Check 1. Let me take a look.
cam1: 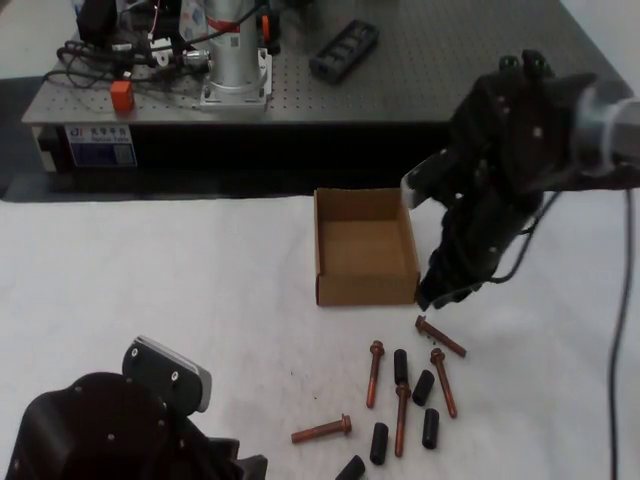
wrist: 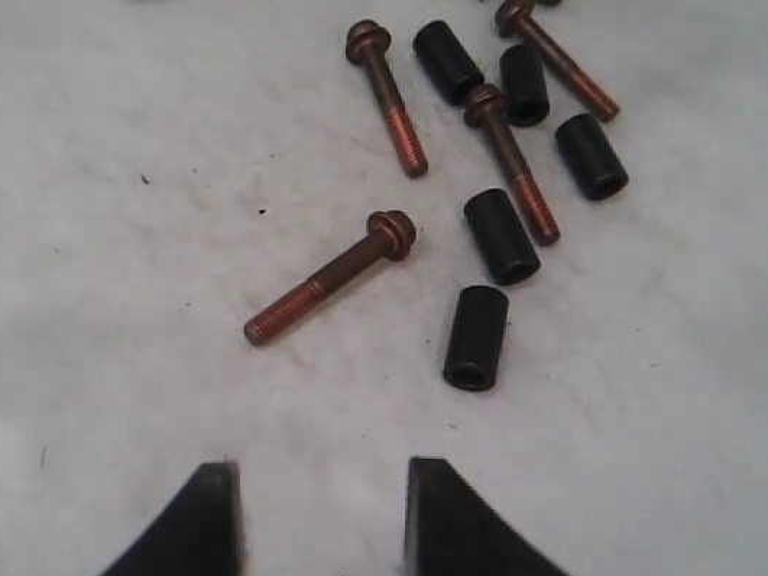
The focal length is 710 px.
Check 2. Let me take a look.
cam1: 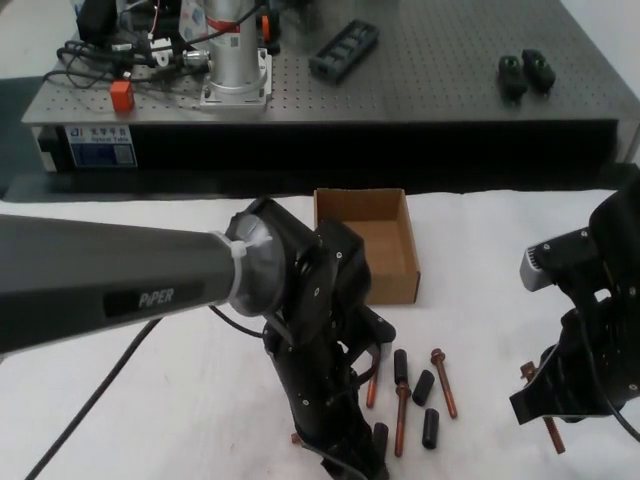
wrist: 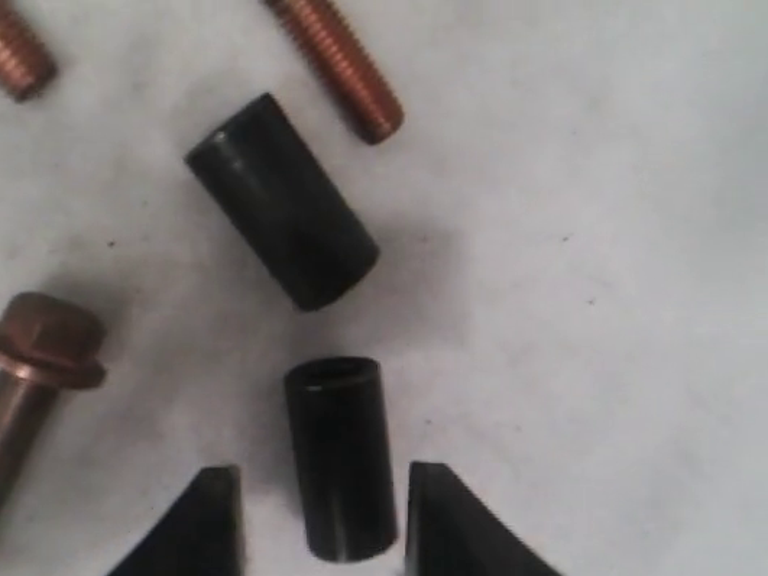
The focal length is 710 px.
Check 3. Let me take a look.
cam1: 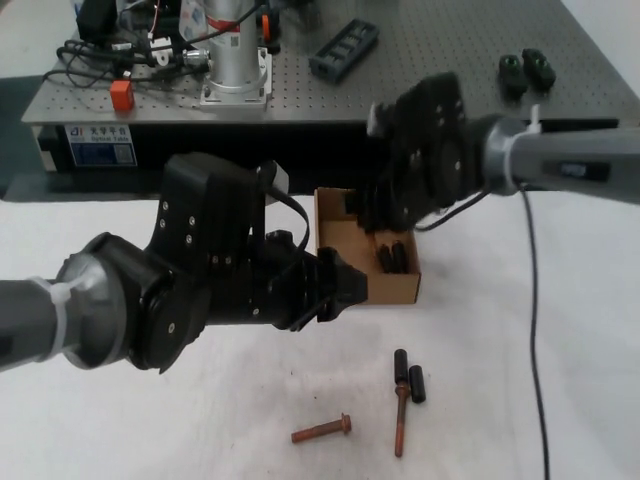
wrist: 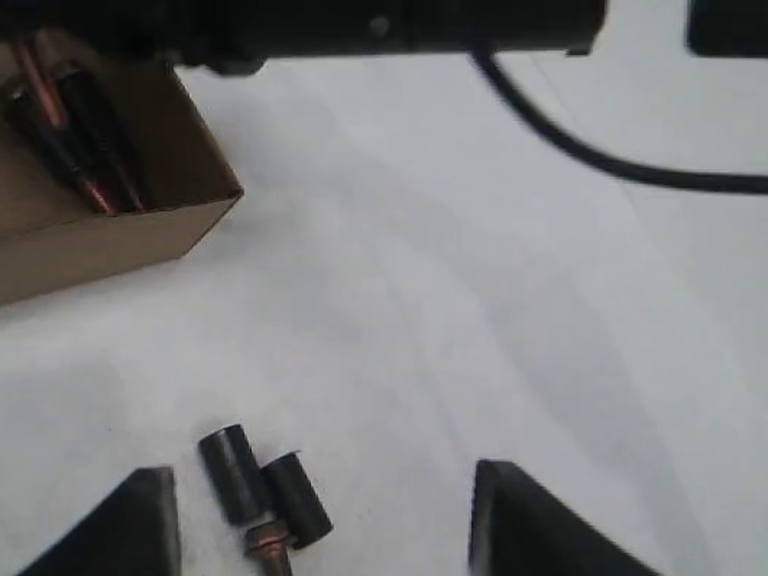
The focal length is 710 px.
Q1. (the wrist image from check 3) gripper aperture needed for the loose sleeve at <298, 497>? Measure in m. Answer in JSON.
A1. {"answer_m": 0.017}

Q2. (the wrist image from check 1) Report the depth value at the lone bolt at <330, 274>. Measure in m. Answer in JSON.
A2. {"answer_m": 0.260}

